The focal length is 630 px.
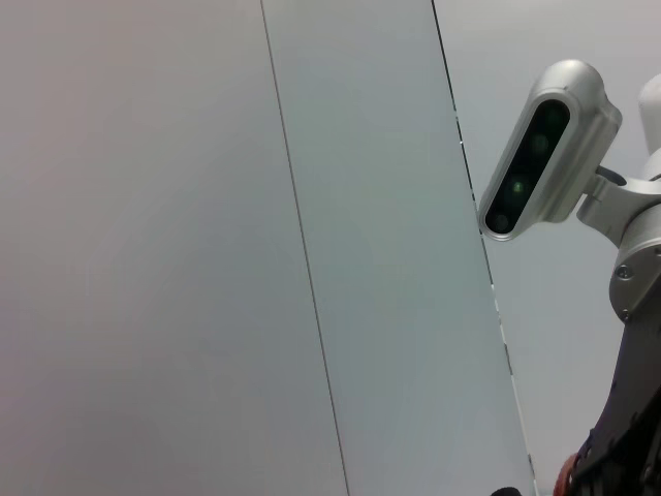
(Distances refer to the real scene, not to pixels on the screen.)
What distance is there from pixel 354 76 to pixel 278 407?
376 millimetres

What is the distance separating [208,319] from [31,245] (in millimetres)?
145

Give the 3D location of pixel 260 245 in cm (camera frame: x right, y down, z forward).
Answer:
(-5.5, -0.5, 55.3)

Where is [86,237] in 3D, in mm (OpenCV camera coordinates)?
(-162, -9, 431)

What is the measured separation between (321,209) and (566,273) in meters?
0.381

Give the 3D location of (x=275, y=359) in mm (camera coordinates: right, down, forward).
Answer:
(-42, 94, 544)

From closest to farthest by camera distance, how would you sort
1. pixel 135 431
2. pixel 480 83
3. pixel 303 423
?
pixel 135 431 → pixel 303 423 → pixel 480 83

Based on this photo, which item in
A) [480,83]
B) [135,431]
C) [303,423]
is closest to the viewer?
[135,431]

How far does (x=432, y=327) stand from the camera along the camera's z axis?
74.3 cm

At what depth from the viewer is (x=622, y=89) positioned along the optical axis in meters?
0.748

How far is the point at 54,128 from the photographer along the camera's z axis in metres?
0.426

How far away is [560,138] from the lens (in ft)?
0.841

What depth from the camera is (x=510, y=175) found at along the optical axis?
0.268 meters

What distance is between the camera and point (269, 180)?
22.63 inches

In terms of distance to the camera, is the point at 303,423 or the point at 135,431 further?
the point at 303,423

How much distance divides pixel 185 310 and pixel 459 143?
519 mm

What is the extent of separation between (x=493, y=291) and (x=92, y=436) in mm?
602

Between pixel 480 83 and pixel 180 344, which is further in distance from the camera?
pixel 480 83

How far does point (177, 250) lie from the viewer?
1.591 ft

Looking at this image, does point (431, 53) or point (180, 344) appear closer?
point (180, 344)

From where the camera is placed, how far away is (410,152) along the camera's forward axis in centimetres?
76.7

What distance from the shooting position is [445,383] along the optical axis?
0.745m

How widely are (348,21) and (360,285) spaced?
301 millimetres
